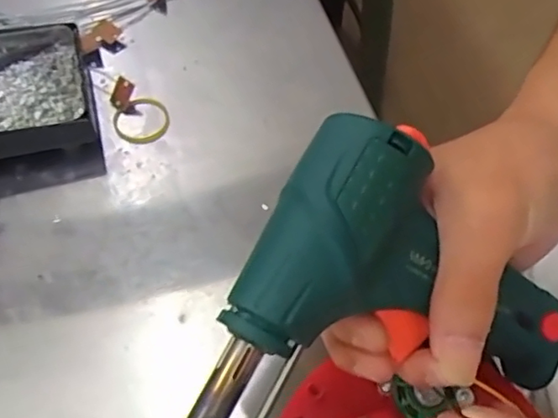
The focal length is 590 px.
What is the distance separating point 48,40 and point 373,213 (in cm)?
23.5

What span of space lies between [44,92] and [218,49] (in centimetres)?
10.9

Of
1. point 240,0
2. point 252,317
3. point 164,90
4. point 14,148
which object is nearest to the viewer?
point 252,317

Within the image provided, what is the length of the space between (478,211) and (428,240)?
2.1 centimetres

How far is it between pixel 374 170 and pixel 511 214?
0.180ft

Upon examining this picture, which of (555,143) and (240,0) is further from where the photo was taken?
(240,0)

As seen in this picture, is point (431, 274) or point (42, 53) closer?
point (431, 274)

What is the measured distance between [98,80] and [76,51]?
2.0 cm

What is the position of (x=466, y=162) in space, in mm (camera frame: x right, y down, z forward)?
(74, -18, 232)

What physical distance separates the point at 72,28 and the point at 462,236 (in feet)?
0.810

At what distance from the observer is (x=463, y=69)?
226.5 centimetres

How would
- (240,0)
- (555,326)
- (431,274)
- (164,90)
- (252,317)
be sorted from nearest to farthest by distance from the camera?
(252,317) → (431,274) → (555,326) → (164,90) → (240,0)

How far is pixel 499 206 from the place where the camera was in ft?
0.700

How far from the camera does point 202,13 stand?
387mm

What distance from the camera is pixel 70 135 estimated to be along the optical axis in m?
0.309

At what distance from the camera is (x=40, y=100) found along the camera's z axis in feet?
1.032

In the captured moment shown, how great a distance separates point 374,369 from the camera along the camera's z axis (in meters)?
0.216

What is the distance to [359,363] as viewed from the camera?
0.221 meters

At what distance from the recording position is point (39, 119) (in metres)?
0.312

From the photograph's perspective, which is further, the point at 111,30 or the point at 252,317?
the point at 111,30

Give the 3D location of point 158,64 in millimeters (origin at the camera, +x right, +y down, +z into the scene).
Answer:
(-73, -88, 357)

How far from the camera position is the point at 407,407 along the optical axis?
0.254m

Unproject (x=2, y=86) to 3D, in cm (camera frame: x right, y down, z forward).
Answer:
(-14.8, -6.6, 31.5)
